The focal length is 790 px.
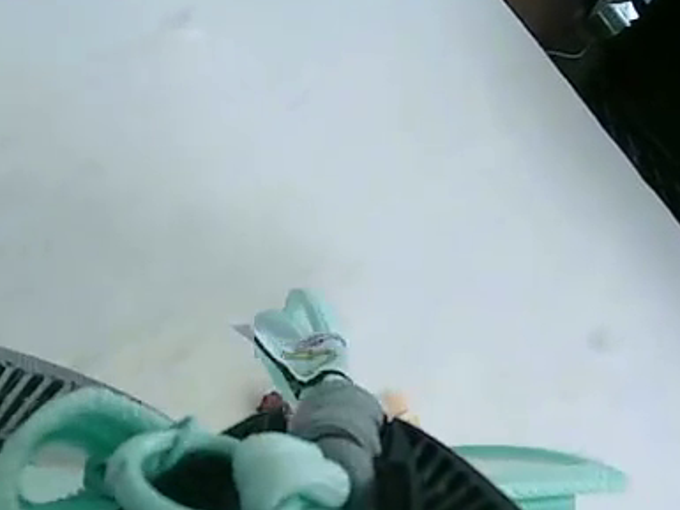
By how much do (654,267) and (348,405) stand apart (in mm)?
341

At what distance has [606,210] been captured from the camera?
0.44 m

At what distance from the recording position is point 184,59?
406 millimetres

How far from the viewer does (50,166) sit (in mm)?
361

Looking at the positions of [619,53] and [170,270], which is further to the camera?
[619,53]

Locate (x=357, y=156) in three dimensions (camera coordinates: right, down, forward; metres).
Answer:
(0.009, -0.050, 0.411)

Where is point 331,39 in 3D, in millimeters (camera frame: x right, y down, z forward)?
(-5, -115, 438)

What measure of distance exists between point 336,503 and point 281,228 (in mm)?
271

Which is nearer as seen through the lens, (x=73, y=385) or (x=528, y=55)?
(x=73, y=385)

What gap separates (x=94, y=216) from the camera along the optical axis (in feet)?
1.17

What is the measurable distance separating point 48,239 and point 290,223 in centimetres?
10.8

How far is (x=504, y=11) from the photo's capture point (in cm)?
48.4

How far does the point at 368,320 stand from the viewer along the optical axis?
1.223 ft

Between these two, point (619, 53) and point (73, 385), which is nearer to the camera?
point (73, 385)

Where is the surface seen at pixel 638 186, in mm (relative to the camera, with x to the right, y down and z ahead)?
(170, -39, 457)

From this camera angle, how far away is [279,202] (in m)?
0.39

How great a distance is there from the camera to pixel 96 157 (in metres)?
0.37

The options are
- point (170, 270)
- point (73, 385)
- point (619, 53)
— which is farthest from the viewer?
point (619, 53)

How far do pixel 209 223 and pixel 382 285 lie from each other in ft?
0.28

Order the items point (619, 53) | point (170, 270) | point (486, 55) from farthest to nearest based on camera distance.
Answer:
point (619, 53) → point (486, 55) → point (170, 270)

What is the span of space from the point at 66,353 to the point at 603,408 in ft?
0.83

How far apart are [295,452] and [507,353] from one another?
286 mm

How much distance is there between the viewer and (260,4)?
43.5cm
